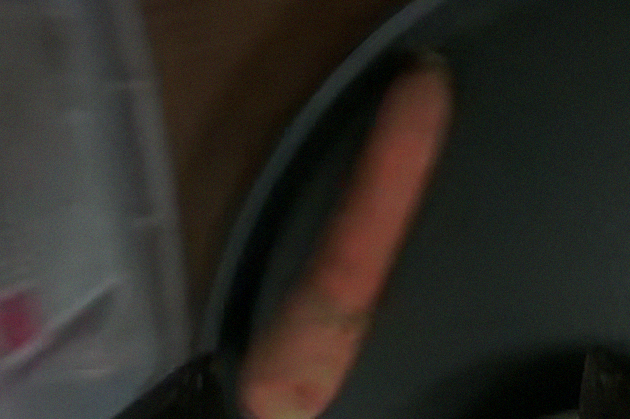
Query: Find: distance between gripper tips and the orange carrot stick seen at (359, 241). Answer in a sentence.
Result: The orange carrot stick seen at (359, 241) is 9.7cm away.
